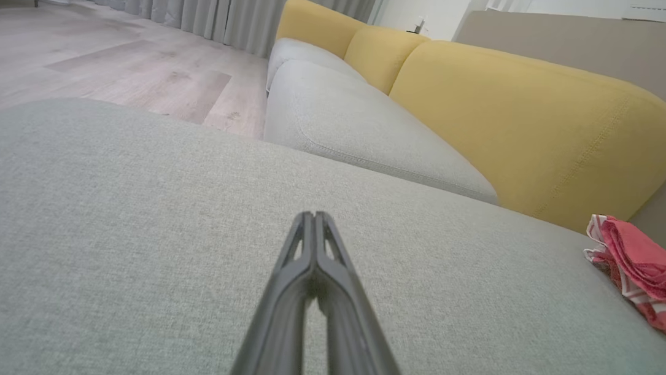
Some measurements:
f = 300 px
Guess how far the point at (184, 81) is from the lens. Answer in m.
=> 1.683 m.
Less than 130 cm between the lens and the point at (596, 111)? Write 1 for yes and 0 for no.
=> 1
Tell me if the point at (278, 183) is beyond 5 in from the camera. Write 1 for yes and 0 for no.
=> 1
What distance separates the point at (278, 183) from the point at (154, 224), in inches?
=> 5.2 in.
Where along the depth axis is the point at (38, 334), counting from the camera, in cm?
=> 12.1 cm.
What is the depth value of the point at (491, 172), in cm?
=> 87.4 cm.
